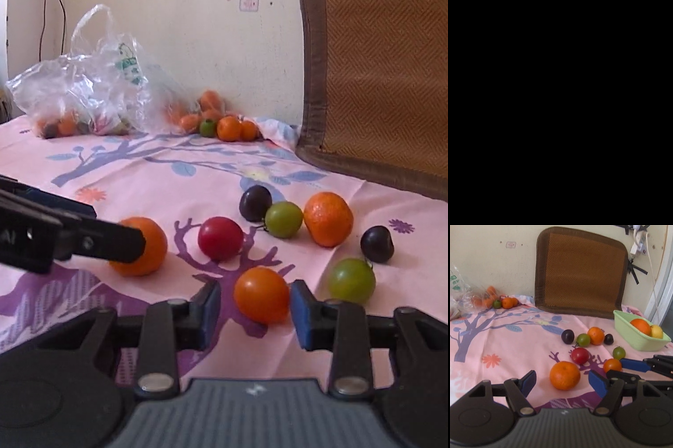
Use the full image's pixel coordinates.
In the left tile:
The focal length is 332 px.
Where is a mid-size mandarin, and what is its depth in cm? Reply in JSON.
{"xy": [327, 218], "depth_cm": 22.7}
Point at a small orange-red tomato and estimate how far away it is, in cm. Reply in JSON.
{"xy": [262, 294], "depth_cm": 16.3}
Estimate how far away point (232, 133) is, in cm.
47.6
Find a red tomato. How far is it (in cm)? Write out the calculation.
Location: (219, 238)
Opposite edges: (202, 223), (239, 254)
Apparent span = √((239 − 202)² + (254 − 223)²) = 48 px
Real span ≈ 3.1 cm
Depth = focal length × real span ÷ apparent span = 332 × 3.1 ÷ 48 = 21.4 cm
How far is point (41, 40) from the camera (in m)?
0.642
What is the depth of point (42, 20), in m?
0.615
